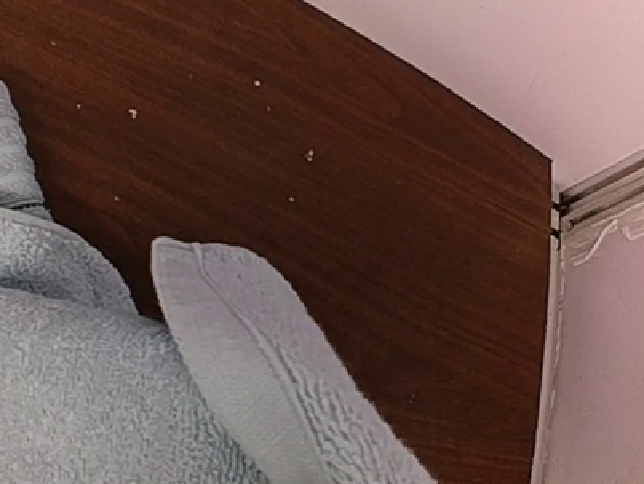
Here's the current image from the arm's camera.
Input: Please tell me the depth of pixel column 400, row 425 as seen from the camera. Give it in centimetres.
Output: 30.2 centimetres.
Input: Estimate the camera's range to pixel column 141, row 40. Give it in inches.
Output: 12.2 inches.
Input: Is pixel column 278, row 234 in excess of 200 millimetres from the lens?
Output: Yep.
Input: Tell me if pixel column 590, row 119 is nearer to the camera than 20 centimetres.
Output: Nope.
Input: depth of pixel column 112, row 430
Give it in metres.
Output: 0.158 metres.
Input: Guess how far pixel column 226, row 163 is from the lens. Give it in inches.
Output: 12.1 inches.
